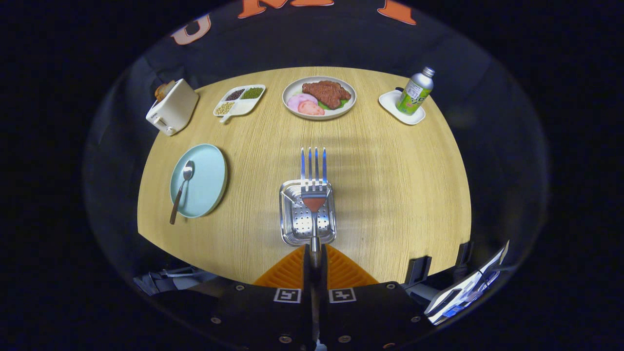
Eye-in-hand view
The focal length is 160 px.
Estimate the camera's range to the spot at pixel column 355, row 112. Roughly is fine.
37 centimetres.
What distance separates the spot at pixel column 265, row 268 from the camera? Roughly is fine.
27 centimetres.
nearer the camera? the spot at pixel column 349, row 261 or the spot at pixel column 387, row 111
The spot at pixel column 349, row 261.
Report the depth value at the spot at pixel column 209, row 225. Roughly is fine.
30 centimetres.
Depth check: which is nearer the camera, the spot at pixel column 391, row 286 or the spot at pixel column 312, row 107?
The spot at pixel column 391, row 286.
What distance separates the spot at pixel column 349, row 261 from the spot at pixel column 387, row 111? Roughly is fine.
43 centimetres.
What's the straight distance from the spot at pixel column 312, row 107 over to the spot at pixel column 355, row 112? Roughly is fine.
11 centimetres.
